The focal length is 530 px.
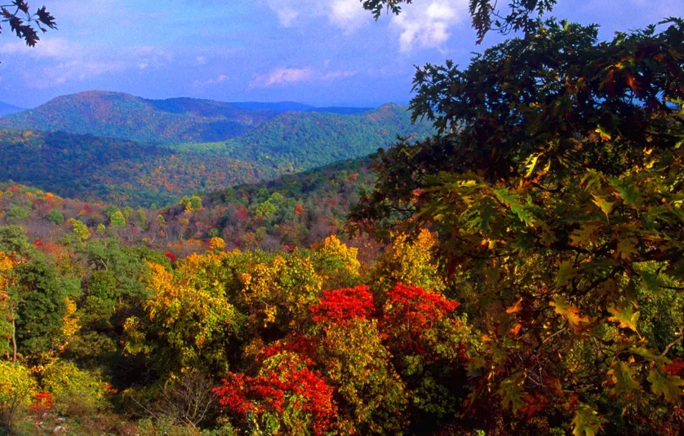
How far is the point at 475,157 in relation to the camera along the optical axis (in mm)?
3547

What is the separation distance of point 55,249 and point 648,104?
45459 millimetres

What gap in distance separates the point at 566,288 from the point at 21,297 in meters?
26.1

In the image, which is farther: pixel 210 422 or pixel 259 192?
pixel 259 192

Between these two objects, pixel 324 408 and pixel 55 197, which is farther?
pixel 55 197

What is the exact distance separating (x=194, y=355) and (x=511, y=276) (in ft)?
51.7

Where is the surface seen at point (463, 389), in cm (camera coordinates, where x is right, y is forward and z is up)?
(292, 1272, -407)

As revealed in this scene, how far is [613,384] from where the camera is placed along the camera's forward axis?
2.27 meters

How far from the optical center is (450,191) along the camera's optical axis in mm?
2490

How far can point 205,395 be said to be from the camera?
14763 mm

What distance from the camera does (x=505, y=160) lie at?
3.47 meters

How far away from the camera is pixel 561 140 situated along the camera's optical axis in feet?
9.96

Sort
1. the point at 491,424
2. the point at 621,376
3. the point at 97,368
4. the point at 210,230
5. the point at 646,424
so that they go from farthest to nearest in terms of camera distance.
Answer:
the point at 210,230 → the point at 97,368 → the point at 491,424 → the point at 646,424 → the point at 621,376

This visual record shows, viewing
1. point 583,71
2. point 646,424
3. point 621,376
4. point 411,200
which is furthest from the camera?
point 646,424

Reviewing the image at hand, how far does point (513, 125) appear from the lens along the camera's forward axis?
339 centimetres

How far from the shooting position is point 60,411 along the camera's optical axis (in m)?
17.1

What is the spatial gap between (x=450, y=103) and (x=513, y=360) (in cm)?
182

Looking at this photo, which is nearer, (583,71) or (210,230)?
(583,71)

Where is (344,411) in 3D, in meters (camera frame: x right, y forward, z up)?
(0.11, 12.68, -4.49)

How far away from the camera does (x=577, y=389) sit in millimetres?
2770

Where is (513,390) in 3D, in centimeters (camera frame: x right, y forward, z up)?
(83, 257, -83)

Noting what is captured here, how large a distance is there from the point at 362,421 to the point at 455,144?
32.6ft

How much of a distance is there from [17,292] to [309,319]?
50.9 feet
